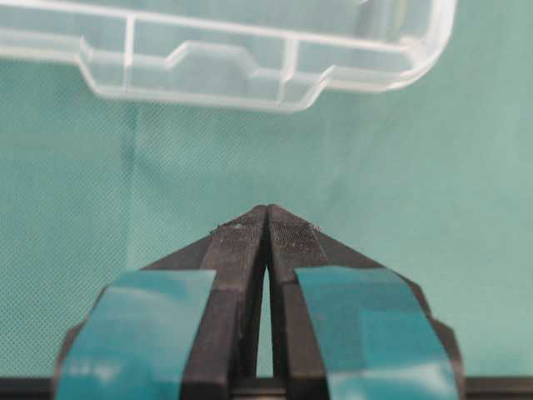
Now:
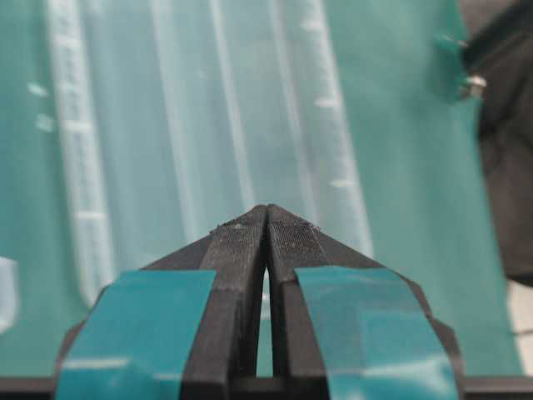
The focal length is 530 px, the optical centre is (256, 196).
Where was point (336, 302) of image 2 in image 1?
on the gripper
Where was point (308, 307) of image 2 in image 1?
on the gripper
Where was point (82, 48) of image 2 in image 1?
out of view
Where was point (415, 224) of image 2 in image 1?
[515, 31]
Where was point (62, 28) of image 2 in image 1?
out of view
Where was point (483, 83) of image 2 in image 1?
out of view
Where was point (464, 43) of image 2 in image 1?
out of view
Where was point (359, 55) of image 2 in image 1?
out of view
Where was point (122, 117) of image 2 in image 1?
out of view
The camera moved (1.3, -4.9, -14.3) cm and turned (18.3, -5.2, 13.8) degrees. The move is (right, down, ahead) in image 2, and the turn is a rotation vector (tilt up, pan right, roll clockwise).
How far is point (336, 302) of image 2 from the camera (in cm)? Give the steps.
In image 1: it moves with the camera, so can't triangulate
Estimated depth ≈ 7.9 cm
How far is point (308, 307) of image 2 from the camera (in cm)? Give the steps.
In image 1: it moves with the camera, so can't triangulate
Estimated depth ≈ 7.9 cm
